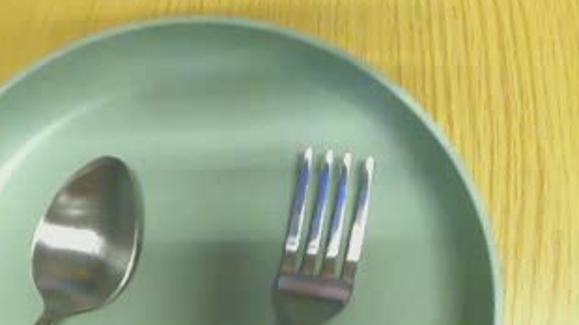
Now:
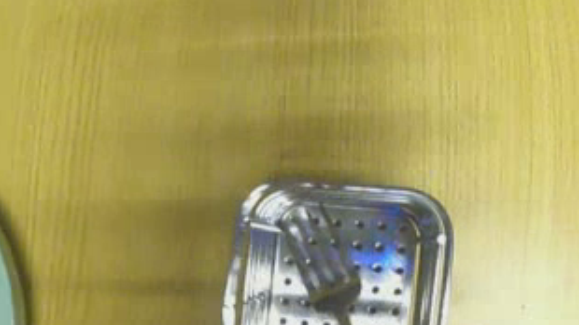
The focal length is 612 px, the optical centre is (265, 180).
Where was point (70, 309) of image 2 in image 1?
[536, 275]
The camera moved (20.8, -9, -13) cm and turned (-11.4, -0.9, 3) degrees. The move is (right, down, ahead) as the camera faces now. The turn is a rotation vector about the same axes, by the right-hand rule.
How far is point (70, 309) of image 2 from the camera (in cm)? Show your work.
Match in image 1: (536, 275)
Lens distortion: too large to triangulate
Depth by eye: about 32.7 cm
